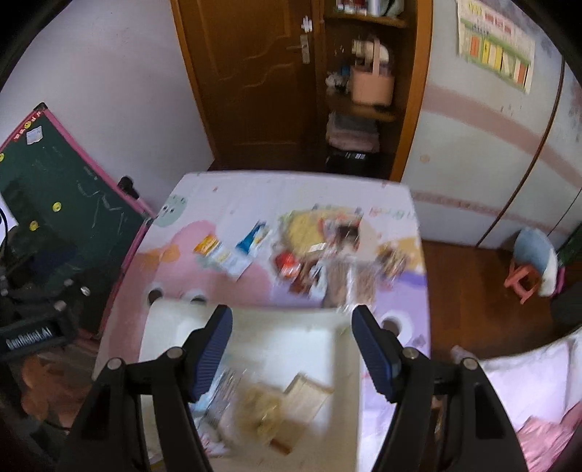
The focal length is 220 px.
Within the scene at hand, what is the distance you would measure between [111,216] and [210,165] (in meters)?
1.231

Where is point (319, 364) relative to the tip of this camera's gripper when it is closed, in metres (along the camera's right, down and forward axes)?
(0.043, 0.143, 0.184)

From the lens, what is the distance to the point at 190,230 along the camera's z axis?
492 mm

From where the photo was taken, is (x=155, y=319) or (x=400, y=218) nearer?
(x=155, y=319)

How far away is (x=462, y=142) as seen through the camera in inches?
25.25

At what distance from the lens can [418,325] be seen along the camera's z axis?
13.03 inches

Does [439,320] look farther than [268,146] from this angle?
No

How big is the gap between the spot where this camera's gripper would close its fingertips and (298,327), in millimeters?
224

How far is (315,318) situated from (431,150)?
86.5 centimetres

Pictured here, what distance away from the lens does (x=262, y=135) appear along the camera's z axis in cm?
149.4

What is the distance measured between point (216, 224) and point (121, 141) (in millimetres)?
848

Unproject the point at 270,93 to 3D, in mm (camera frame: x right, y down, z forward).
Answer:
(-140, -1028, 1196)

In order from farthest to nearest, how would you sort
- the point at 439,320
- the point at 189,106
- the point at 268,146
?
the point at 268,146, the point at 189,106, the point at 439,320

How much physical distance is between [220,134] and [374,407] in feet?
5.994

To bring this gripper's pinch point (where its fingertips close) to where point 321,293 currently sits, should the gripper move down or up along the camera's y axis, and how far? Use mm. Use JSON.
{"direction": "down", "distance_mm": 34}

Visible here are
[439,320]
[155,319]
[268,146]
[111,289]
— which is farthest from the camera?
[268,146]

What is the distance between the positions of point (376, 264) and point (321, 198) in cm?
21.6

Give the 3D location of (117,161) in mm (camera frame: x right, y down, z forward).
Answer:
(-842, -430, 766)

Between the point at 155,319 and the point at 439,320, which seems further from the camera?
the point at 439,320

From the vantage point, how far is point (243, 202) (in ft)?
1.728

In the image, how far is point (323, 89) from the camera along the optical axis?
3.617 feet

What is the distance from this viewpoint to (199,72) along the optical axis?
1.050 metres

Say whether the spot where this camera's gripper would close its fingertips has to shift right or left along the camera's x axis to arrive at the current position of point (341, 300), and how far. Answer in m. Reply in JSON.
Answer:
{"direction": "right", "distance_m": 0.076}

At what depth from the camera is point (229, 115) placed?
1.362 m

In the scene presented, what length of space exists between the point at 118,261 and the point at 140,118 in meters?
0.805

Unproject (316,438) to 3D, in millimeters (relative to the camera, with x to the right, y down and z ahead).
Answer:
(38, 284, 244)

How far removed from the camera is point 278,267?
394mm
